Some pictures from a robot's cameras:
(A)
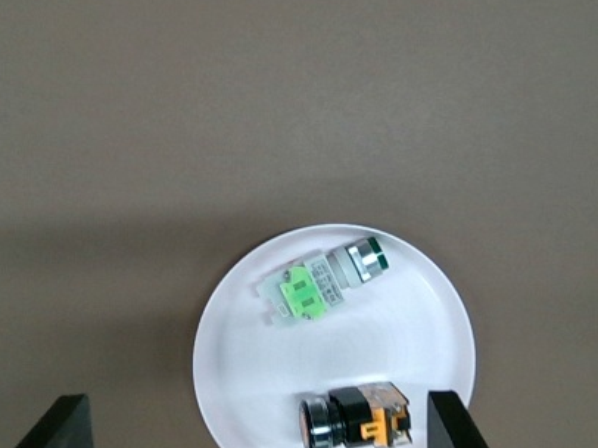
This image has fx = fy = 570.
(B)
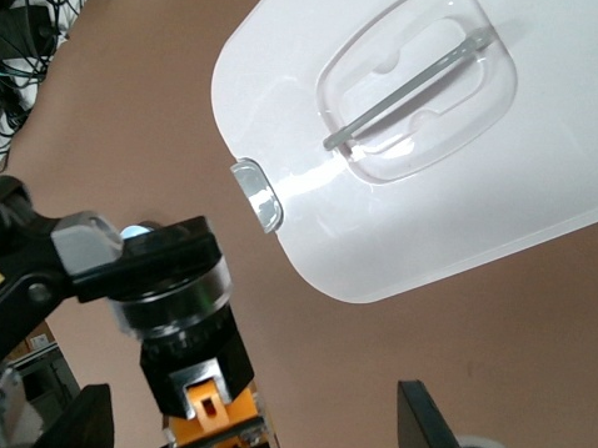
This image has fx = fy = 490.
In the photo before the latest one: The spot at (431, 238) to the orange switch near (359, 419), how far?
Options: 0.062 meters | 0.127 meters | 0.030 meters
0.127 meters
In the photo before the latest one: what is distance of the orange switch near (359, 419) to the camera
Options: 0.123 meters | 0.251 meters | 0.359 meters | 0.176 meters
0.359 meters
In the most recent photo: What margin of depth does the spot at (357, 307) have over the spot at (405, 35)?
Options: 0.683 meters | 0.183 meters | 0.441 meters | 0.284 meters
0.284 meters
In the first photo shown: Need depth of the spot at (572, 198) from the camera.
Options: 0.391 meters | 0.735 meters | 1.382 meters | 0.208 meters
0.391 meters
